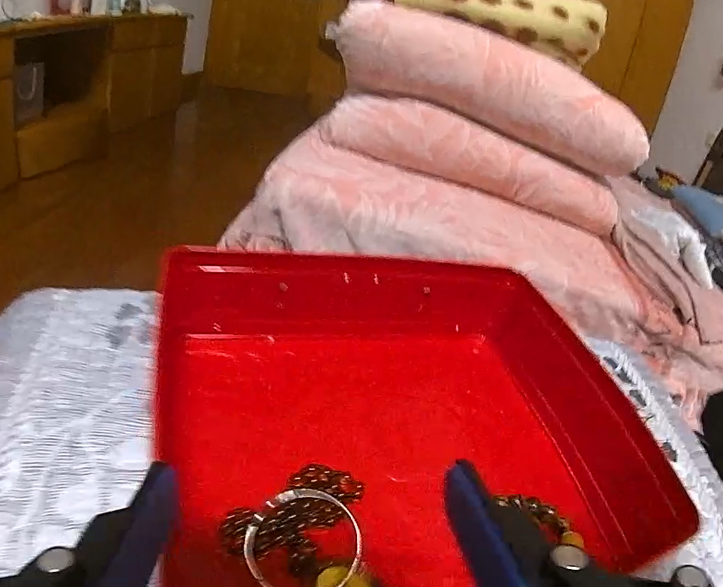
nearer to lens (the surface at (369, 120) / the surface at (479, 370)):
The surface at (479, 370)
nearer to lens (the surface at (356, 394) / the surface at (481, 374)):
The surface at (356, 394)
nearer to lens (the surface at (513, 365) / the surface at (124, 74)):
The surface at (513, 365)
